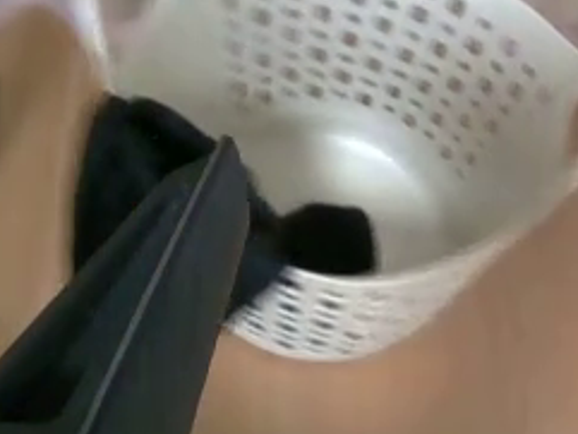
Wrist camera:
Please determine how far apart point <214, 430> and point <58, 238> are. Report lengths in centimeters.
28.1 centimeters.
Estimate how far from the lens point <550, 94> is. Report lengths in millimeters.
733 millimeters.
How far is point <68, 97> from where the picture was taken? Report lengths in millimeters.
1037 millimeters.
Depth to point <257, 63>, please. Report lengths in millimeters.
913 millimeters.
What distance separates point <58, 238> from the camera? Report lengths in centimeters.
94.5 centimeters.
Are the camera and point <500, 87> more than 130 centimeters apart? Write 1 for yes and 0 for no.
0
